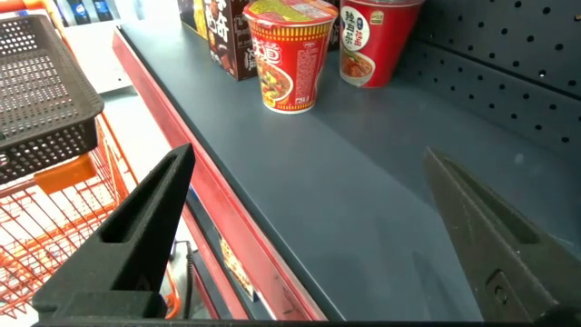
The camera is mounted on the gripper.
**Question:** How far does the camera sit from the shelf at 364,213? A rough figure will do.
**Answer:** around 23 cm

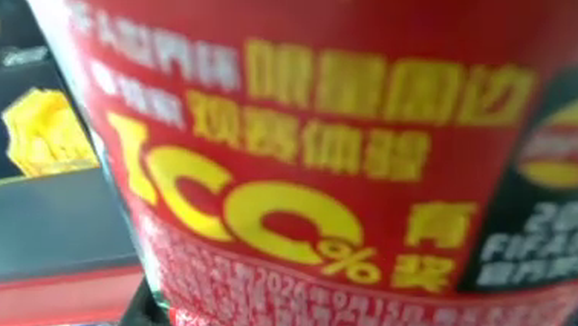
**Question:** How far does the camera sit from the surface at 46,291? A rough figure will do.
**Answer:** around 34 cm

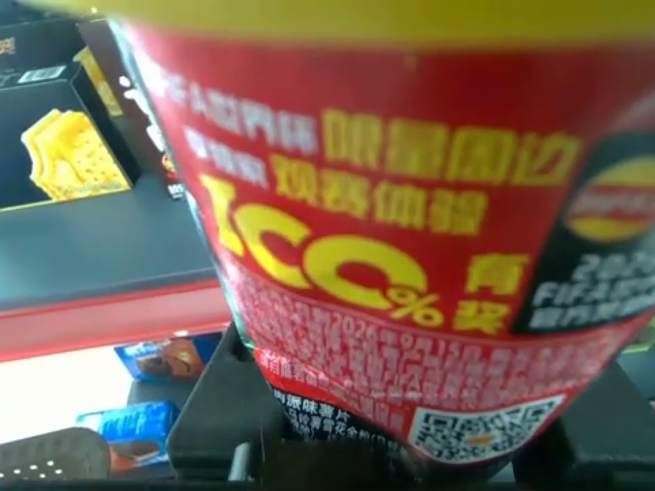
**Question:** How far does the camera sit from the surface at 53,115? A rough figure will do.
**Answer:** around 35 cm

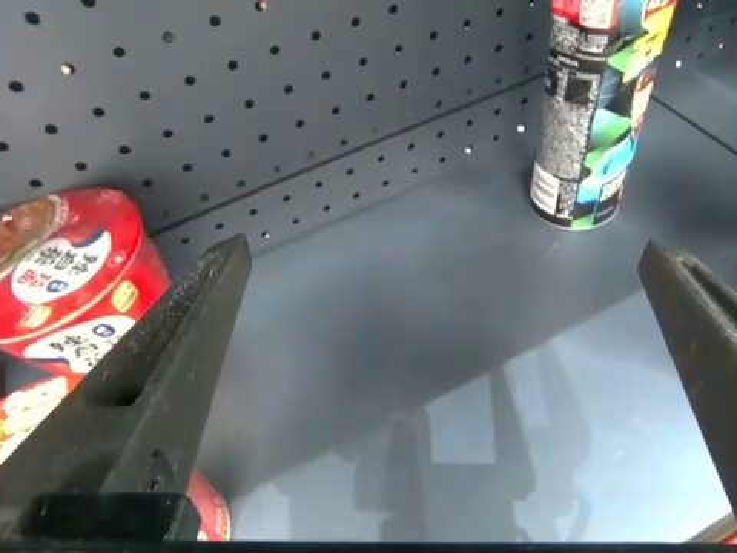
**Question:** How far does the camera sit from the back can at 590,108? A rough figure will do.
**Answer:** around 28 cm

